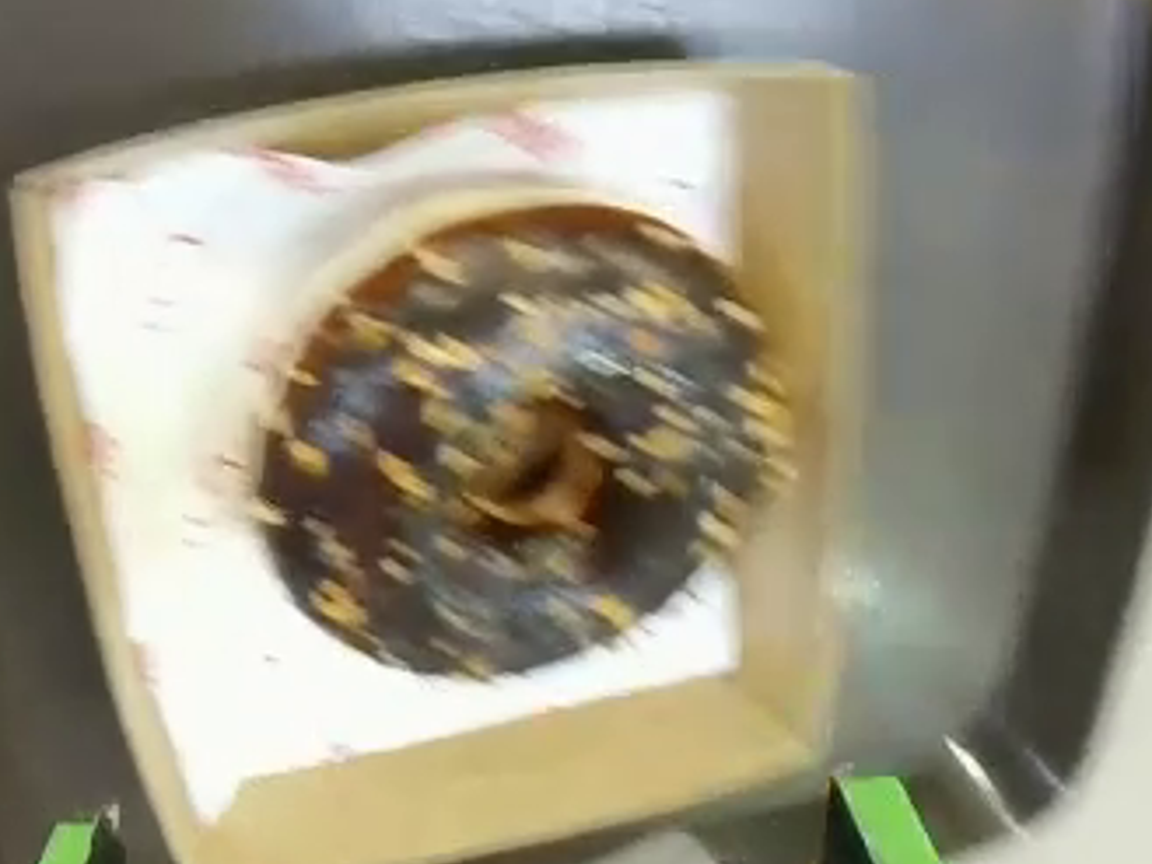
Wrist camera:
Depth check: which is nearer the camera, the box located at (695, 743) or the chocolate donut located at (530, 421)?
The chocolate donut is nearer.
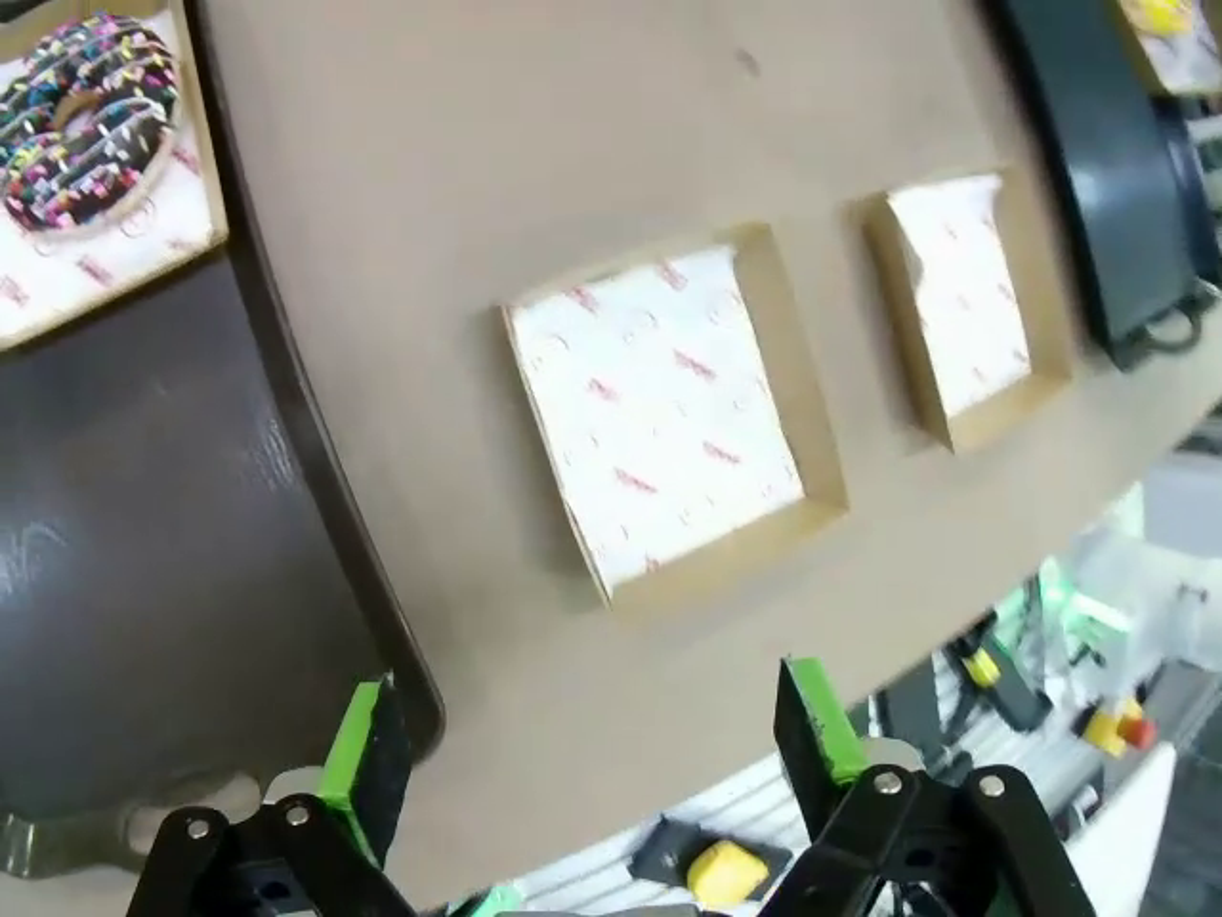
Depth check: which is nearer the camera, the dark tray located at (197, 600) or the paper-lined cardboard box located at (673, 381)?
The dark tray is nearer.
